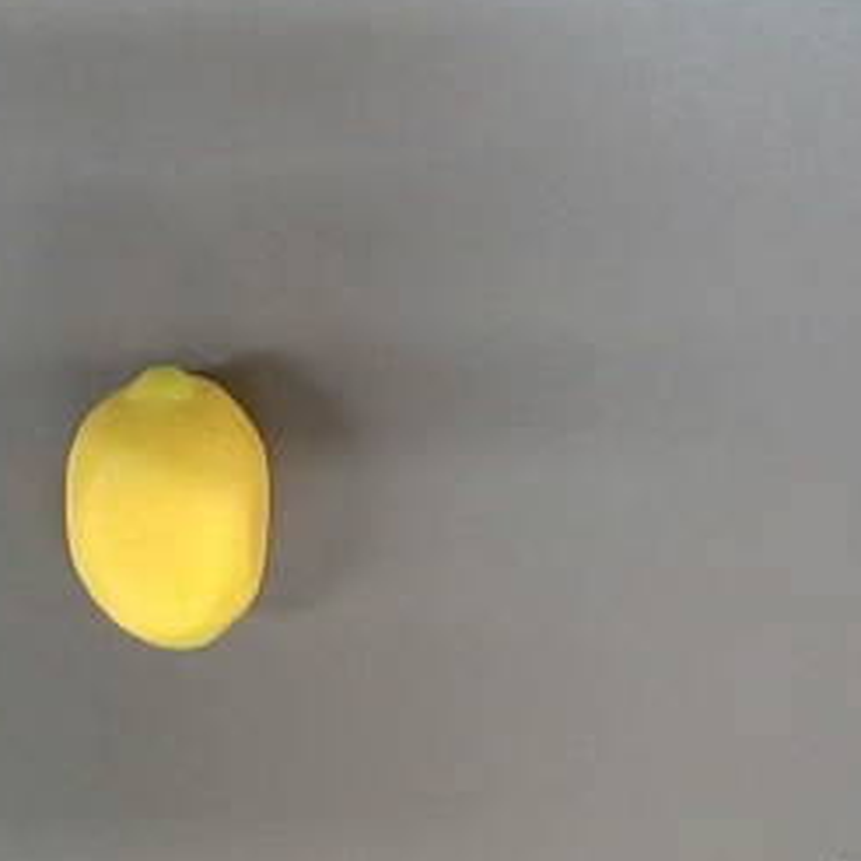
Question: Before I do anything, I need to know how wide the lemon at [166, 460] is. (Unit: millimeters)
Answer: 58mm

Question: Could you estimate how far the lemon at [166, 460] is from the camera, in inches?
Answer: 15.7in

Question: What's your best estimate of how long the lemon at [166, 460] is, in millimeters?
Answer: 84mm

